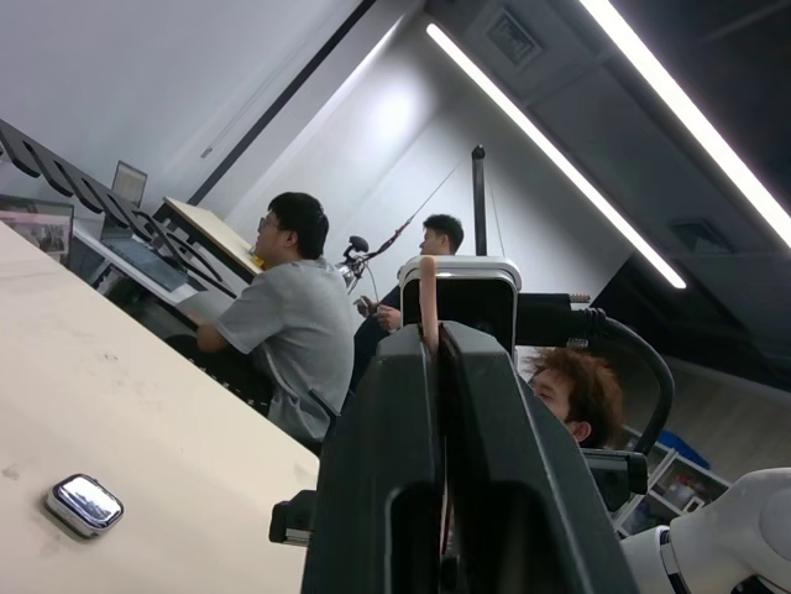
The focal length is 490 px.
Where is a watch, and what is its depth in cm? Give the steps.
Location: (84, 504)
Endpoints: (57, 483), (111, 527)
Size in pixels = √((111 − 57)² + (527 − 483)²) = 70 px
Real size ≈ 3.8 cm
Distance from the camera = focal length × real size / size in pixels = 490 × 3.8 / 70 = 26.6 cm
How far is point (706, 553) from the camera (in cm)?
25.7
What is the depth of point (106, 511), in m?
0.273
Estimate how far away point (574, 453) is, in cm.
6.5
